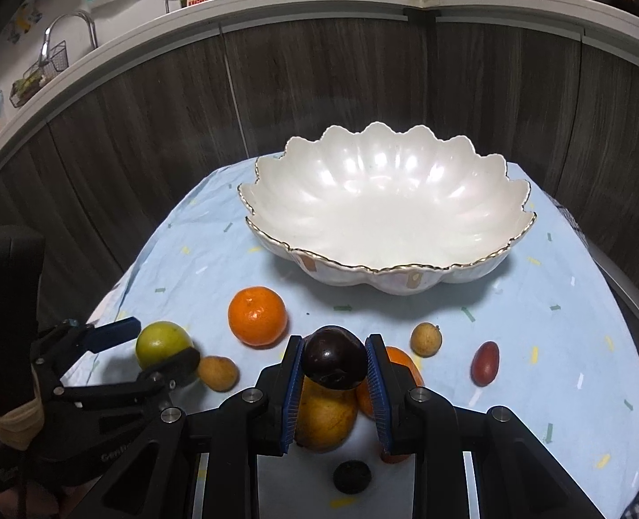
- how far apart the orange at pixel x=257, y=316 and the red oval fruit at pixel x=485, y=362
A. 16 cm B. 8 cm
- A
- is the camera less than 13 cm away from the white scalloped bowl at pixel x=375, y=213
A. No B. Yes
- A
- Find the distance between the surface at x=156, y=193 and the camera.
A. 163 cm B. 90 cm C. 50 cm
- C
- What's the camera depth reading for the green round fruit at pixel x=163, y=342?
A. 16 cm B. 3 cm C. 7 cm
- A
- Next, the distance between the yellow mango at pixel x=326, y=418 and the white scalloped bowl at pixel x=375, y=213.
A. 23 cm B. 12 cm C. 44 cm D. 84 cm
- A
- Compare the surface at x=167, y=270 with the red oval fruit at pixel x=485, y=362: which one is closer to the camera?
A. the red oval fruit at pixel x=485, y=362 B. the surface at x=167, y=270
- A
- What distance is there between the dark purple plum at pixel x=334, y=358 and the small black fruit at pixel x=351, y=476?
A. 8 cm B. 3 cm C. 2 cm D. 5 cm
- A
